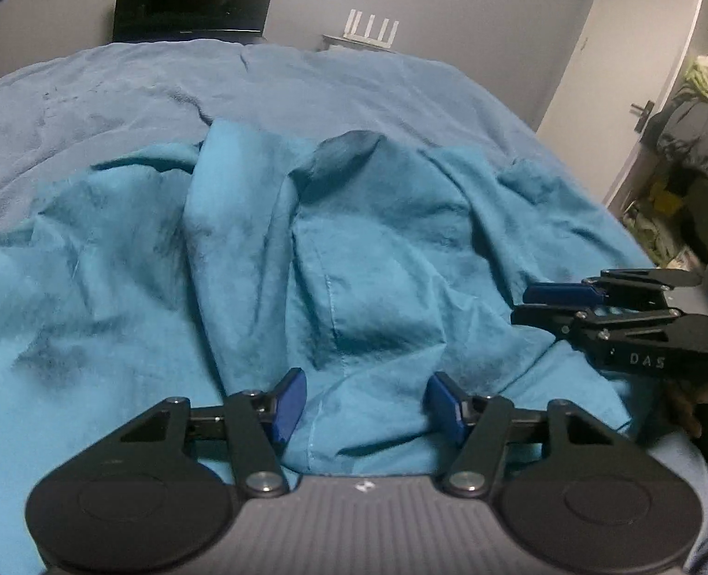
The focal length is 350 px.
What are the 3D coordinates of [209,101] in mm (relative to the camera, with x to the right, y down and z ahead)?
(-220, -284, 434)

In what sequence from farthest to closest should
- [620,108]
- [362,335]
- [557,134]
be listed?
1. [557,134]
2. [620,108]
3. [362,335]

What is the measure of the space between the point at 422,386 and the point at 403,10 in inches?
77.92

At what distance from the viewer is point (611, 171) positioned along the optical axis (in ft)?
5.260

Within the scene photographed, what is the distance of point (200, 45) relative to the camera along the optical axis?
0.667m

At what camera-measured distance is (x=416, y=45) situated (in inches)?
61.07

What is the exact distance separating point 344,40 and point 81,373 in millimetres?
1817

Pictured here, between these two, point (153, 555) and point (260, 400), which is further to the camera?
point (260, 400)

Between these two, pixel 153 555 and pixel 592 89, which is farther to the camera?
pixel 592 89

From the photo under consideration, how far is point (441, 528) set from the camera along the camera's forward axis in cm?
4.6

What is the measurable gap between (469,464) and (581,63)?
2.771 m

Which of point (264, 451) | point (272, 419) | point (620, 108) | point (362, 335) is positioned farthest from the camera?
point (620, 108)

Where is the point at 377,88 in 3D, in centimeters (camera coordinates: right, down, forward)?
(4.5, -41.0, 62.2)

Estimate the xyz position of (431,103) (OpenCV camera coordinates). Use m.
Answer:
(0.159, -0.382, 0.630)

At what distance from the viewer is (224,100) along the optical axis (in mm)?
447

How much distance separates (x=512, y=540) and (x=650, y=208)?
194.7 cm

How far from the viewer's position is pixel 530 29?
153.3 centimetres

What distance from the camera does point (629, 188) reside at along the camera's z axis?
128.3cm

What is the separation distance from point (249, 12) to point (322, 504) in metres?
1.834

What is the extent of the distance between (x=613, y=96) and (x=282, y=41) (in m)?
2.020

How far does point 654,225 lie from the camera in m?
1.214

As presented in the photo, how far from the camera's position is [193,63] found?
567mm

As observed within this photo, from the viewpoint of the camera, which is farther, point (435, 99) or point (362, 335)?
point (435, 99)
